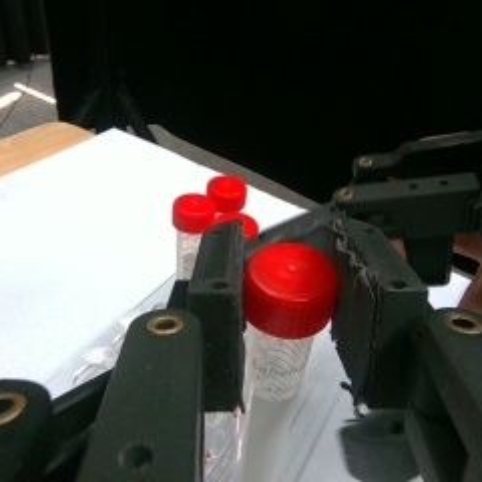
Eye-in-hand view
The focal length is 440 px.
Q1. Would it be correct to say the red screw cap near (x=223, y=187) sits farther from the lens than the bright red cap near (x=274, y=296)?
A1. yes

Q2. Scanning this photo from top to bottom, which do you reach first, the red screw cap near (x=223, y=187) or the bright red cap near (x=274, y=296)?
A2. the red screw cap

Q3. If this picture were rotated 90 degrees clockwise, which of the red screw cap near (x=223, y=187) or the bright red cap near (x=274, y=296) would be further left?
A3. the bright red cap

